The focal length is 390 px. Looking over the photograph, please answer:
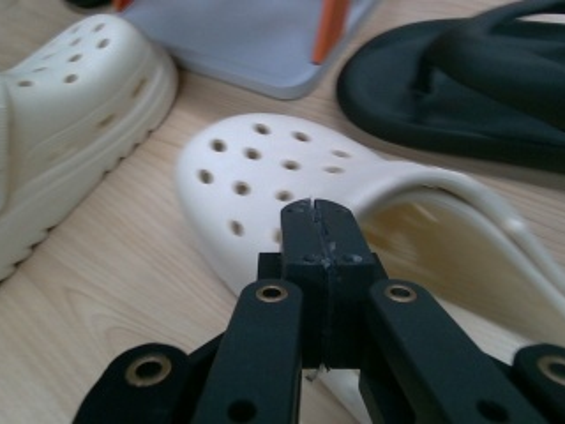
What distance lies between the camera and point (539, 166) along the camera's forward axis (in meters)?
0.220

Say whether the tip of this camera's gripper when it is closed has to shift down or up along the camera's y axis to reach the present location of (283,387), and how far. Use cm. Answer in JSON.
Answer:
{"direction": "down", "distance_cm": 1.7}

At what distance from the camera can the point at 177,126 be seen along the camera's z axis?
0.999 feet

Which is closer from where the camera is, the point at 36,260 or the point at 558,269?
the point at 558,269

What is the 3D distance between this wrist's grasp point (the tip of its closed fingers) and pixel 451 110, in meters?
0.171

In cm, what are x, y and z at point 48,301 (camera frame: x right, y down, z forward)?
(-15.3, 5.9, 25.0)

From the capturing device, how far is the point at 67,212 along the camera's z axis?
27.9cm

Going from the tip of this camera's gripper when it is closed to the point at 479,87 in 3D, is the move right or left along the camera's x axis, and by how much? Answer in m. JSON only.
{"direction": "right", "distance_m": 0.096}

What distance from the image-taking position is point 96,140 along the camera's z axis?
27.4 cm

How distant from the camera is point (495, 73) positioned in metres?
0.196

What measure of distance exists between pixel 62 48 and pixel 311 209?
0.845 ft

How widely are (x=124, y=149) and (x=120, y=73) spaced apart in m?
0.055

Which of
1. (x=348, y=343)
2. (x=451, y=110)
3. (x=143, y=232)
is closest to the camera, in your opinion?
(x=348, y=343)

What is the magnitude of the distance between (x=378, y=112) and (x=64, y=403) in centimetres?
25.4

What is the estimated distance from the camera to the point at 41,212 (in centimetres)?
26.3

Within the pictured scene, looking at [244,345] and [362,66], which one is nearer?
[244,345]

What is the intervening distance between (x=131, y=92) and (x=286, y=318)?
0.863 feet

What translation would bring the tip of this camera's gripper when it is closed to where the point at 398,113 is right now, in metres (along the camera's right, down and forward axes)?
(0.065, -0.068, 0.130)

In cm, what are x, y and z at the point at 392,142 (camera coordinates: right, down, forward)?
(7.2, -4.5, 24.9)

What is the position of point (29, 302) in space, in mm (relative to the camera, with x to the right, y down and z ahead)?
(-168, 60, 253)

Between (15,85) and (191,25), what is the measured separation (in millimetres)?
171

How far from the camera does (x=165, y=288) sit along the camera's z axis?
23.7cm

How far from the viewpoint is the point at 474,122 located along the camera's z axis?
0.743ft

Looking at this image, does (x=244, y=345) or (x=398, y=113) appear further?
(x=398, y=113)

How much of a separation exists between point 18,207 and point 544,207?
1.052 ft

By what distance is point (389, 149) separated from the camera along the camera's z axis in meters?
0.253

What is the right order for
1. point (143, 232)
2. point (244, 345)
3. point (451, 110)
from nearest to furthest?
1. point (244, 345)
2. point (451, 110)
3. point (143, 232)
